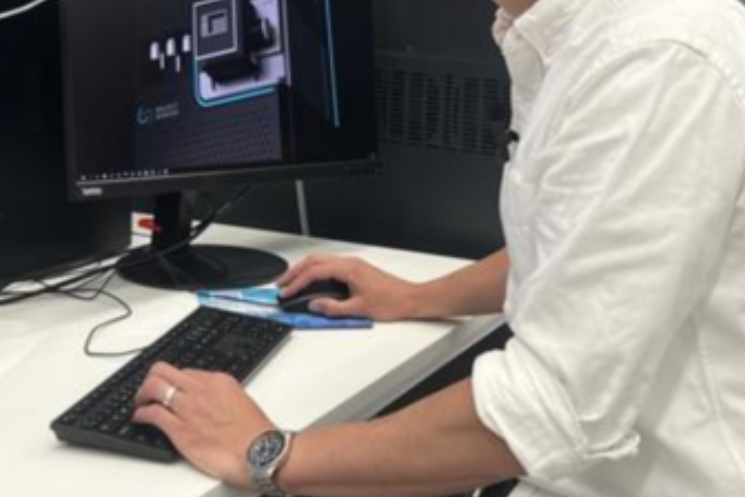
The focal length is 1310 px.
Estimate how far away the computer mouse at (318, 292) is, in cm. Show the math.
Edge pixels: (278, 308), (347, 284)
Real span ≈ 9.0 cm
Apparent span = √((347 − 278)² + (308 − 284)²) = 73 px
Distance = focal length × real span / apparent span = 1310 × 9.0 / 73 = 161.5 cm
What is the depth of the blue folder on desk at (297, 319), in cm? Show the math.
Edge pixels: (214, 291), (365, 328)
Real span ≈ 19.3 cm
Apparent span = √((365 − 214)² + (328 − 291)²) = 155 px
Distance = focal length × real span / apparent span = 1310 × 19.3 / 155 = 163.1 cm
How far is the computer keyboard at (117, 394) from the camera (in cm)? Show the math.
Edge pixels: (98, 452), (268, 318)
Real span ≈ 22.5 cm
Apparent span = √((268 − 98)² + (452 − 318)²) = 216 px
Distance = focal length × real span / apparent span = 1310 × 22.5 / 216 = 136.5 cm
